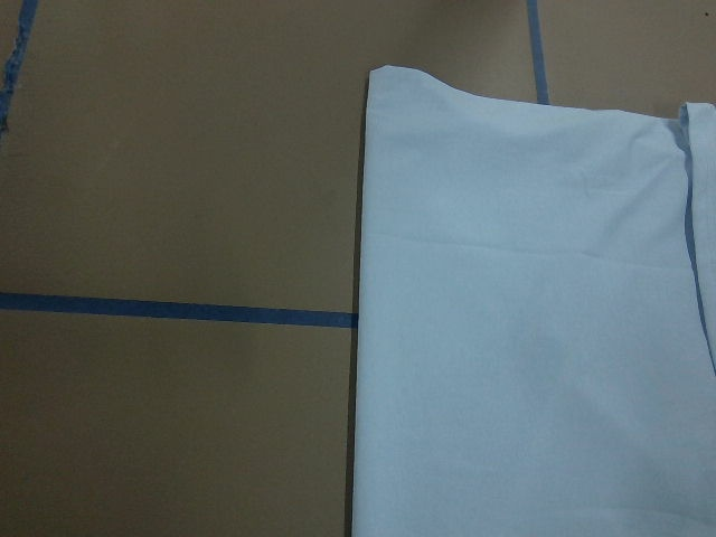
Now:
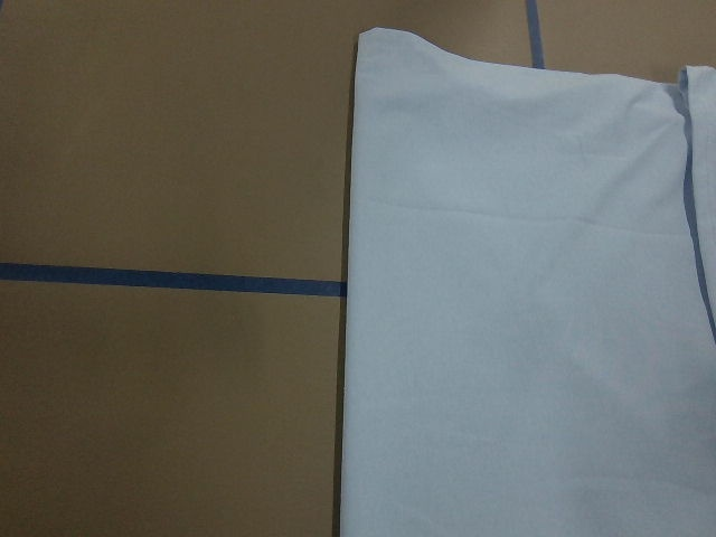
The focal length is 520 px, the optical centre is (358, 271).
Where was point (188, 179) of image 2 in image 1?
[205, 213]
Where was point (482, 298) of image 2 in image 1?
[489, 330]
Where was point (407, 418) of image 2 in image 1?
[417, 449]
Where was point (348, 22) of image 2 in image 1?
[360, 60]
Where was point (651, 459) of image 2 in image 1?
[654, 489]
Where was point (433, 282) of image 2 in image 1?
[442, 314]
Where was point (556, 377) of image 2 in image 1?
[561, 408]
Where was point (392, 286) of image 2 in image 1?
[402, 319]
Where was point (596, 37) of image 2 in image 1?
[599, 74]
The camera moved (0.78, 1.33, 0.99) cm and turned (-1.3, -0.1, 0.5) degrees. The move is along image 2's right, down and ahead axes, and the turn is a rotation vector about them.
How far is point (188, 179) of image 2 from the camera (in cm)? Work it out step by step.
In image 1: (205, 213)
Lens distortion: small
Corrected for the turn = (205, 213) rotated by (1.3, 0.1, -0.5) degrees = (205, 202)
Parallax in y = 202 − 179 = 23 px
Pixels from centre = 202 − 271 = -69 px
Depth = (focal length × move down − pixels from centre × move ahead) ÷ parallax = (520 × 1.33 − (-69) × 0.99) ÷ 23 = (691.6 − (-68.31)) ÷ 23 = 759.91 ÷ 23 = 33.0 cm
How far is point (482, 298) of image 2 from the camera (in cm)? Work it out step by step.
In image 1: (489, 330)
Lens distortion: small
Corrected for the turn = (489, 330) rotated by (1.3, 0.1, -0.5) degrees = (490, 317)
Parallax in y = 317 − 298 = 19 px
Pixels from centre = 317 − 271 = 46 px
Depth = (focal length × move down − pixels from centre × move ahead) ÷ parallax = (520 × 1.33 − 46 × 0.99) ÷ 19 = (691.6 − 45.54) ÷ 19 = 646.06 ÷ 19 = 34.0 cm
